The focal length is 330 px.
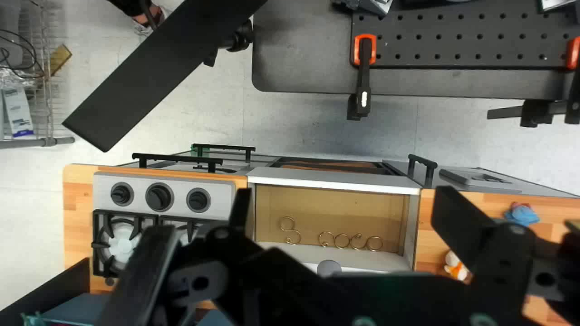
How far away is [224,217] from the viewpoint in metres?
0.674

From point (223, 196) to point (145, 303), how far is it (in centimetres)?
59.9

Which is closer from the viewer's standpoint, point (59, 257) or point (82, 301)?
point (82, 301)

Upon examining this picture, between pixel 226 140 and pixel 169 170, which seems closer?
pixel 169 170

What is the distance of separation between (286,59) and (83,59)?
117.5 cm

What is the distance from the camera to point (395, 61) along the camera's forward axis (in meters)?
0.470

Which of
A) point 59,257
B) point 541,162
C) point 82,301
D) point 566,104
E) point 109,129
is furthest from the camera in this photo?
point 59,257

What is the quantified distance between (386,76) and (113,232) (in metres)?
0.614

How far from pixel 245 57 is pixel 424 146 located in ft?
2.521

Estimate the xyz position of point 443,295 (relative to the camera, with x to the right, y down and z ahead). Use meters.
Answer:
(0.040, 0.034, 0.087)

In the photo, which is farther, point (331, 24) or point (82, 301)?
point (82, 301)

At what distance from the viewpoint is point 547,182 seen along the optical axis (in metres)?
1.213

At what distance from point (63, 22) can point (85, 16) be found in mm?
96

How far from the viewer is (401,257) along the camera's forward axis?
703 mm

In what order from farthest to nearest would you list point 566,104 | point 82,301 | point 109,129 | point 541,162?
point 541,162 > point 82,301 > point 566,104 > point 109,129

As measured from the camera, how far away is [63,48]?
128.8cm

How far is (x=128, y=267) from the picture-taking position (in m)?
0.096

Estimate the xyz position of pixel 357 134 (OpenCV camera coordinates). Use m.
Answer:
(0.263, -0.114, 1.284)

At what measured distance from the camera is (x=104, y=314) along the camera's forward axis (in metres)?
0.079

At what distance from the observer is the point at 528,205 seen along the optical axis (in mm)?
593

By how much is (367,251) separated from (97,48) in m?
1.266

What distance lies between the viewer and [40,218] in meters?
1.479

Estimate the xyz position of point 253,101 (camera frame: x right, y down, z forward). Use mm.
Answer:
(-142, -248, 1309)
